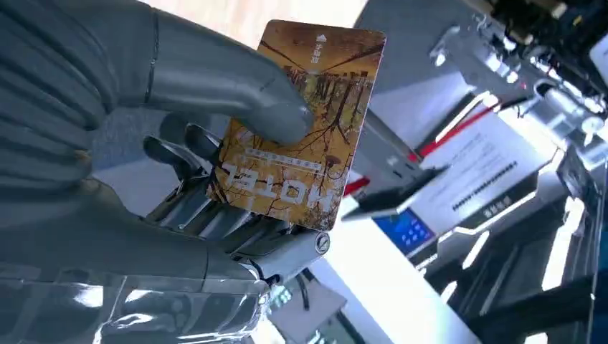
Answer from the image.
<question>Do you think pixel column 518, row 30 or pixel column 281, row 312 is closer to the camera?</question>
<answer>Pixel column 281, row 312</answer>
<question>Could you tell me how far apart pixel column 345, row 255 and pixel column 508, row 95 really are? [feet]</question>
<answer>7.4 feet</answer>
<question>Is pixel column 557, row 77 further away from the camera than pixel column 508, row 95? Yes or no?</question>
<answer>No</answer>
